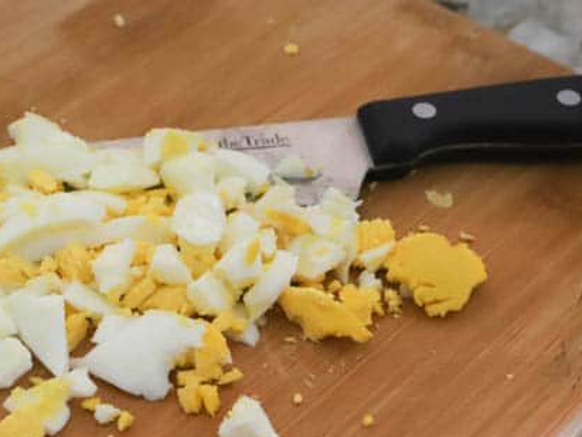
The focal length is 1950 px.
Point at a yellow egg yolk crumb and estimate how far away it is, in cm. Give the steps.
Pixel: (435, 271)
Edges: (391, 253), (475, 287)
Span in the image = √((475 - 391)² + (287 - 253)²) = 91 px
True span ≈ 2.2 cm
Depth = focal length · true span / span in the image = 1950 · 2.2 / 91 = 47.1 cm
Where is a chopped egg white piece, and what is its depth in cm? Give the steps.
Pixel: (143, 345)
Edges: (89, 371), (203, 328)
Span in the image = √((203 - 89)² + (371 - 328)²) = 122 px
True span ≈ 2.8 cm
Depth = focal length · true span / span in the image = 1950 · 2.8 / 122 = 44.8 cm
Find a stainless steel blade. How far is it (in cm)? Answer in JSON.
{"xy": [261, 142], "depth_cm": 50.7}
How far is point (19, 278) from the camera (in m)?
0.469
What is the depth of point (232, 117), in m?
0.528
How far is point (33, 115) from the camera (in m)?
0.516
